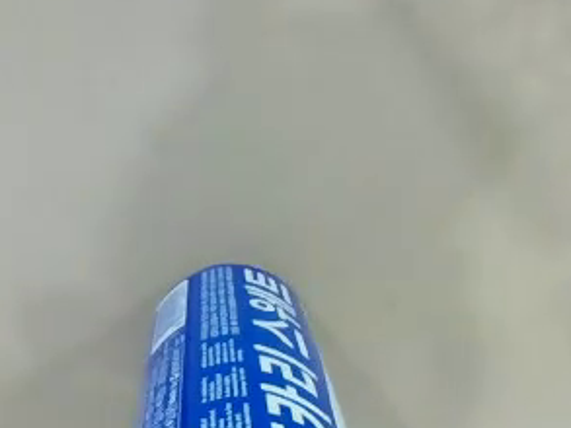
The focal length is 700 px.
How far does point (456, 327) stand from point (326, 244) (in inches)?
2.22

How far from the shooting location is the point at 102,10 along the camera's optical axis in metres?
0.20

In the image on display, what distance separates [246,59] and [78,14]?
0.172ft

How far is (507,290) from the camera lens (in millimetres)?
237

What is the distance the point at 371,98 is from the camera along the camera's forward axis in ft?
0.71

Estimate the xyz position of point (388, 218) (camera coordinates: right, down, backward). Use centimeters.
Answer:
(3.4, 0.1, -22.7)

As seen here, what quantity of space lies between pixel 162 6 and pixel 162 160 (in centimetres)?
4.7

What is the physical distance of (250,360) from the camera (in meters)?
0.16

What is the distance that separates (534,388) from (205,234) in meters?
0.14

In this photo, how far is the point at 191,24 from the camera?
0.678ft

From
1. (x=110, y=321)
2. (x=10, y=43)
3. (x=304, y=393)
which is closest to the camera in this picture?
(x=304, y=393)

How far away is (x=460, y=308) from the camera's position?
237 mm

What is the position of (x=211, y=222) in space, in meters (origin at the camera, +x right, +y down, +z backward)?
(-0.023, 0.003, -0.221)

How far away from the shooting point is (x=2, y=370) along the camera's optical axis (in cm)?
22.3

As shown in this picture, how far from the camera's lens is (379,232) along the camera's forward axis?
22.8 cm

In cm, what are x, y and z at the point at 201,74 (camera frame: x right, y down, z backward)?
(-2.5, -4.3, -21.0)

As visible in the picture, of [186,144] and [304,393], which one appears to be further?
[186,144]

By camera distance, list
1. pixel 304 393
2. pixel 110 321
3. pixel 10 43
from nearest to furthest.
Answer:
pixel 304 393, pixel 10 43, pixel 110 321

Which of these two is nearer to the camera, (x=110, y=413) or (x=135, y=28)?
(x=135, y=28)

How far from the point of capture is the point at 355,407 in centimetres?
24.1

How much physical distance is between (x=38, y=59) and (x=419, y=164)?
12.3 centimetres

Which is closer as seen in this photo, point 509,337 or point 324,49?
point 324,49

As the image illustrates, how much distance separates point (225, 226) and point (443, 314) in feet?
0.27
